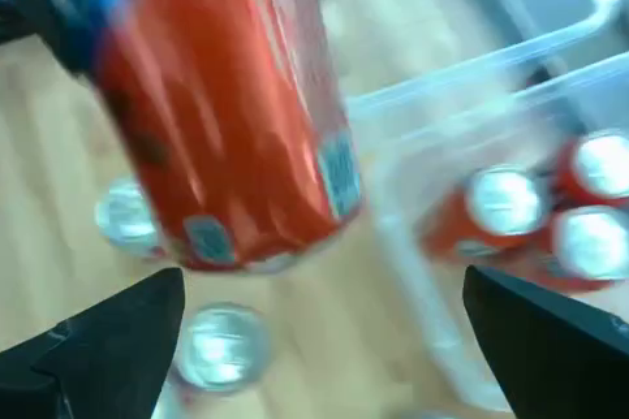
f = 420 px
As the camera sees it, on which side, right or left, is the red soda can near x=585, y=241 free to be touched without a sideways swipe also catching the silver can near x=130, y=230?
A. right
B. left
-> A. right
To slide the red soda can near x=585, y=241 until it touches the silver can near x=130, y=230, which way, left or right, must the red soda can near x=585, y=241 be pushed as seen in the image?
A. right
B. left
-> B. left
